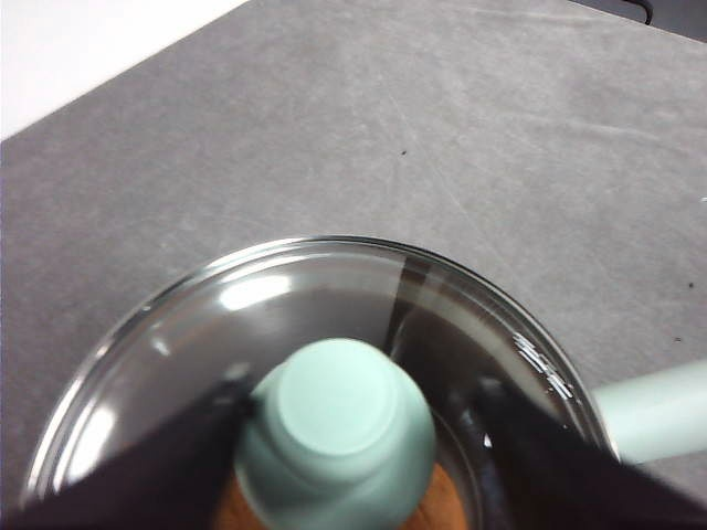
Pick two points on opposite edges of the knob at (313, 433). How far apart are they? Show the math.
True size: about 4.4 cm
Edge pixels: (242, 433), (435, 433)
Apparent size = 435 - 242 = 193 px
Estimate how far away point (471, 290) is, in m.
0.175
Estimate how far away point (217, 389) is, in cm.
10.8
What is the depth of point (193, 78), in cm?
48.6
